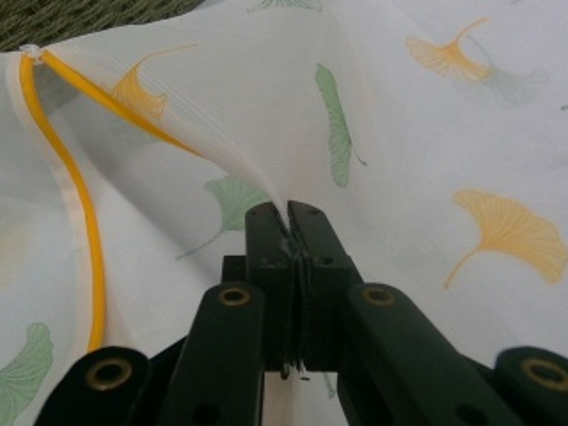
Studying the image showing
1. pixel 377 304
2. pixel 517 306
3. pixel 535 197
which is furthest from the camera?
pixel 535 197

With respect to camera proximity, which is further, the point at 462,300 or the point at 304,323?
the point at 462,300

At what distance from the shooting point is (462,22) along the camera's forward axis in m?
0.267

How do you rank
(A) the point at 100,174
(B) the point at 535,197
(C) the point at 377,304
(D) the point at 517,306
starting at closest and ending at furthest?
(C) the point at 377,304 → (D) the point at 517,306 → (B) the point at 535,197 → (A) the point at 100,174

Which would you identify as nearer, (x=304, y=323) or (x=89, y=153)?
(x=304, y=323)

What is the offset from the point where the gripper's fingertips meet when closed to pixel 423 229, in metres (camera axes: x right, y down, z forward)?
(0.069, 0.002, 0.084)

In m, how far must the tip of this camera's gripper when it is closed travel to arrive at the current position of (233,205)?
0.105

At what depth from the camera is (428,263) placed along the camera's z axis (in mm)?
188

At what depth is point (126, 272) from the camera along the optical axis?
19.9 cm

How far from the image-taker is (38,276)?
20.4cm

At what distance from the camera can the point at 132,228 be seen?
211 mm

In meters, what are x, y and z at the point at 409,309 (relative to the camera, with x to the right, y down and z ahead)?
(0.022, 0.017, 0.070)

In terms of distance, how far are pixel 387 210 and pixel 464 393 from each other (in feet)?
0.510

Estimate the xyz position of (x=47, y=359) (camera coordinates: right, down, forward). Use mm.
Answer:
(-118, 73, 181)

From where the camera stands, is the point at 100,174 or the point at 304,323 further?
the point at 100,174

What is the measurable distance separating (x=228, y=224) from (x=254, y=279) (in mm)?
131

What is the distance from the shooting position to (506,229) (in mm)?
193

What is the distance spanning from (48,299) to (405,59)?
0.840ft

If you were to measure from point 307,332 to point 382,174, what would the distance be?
14.9cm

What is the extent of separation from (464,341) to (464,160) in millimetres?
95

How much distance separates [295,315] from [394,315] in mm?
23

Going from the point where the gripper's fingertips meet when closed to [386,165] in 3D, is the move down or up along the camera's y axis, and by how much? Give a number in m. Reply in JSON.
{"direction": "up", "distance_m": 0.032}

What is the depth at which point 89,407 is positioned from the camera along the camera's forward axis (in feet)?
0.161

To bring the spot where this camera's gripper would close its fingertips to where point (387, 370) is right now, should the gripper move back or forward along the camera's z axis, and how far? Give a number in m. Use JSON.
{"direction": "back", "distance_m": 0.055}

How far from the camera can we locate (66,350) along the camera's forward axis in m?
0.182

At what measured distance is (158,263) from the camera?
0.655ft

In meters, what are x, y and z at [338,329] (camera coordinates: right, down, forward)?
(0.011, 0.024, 0.080)
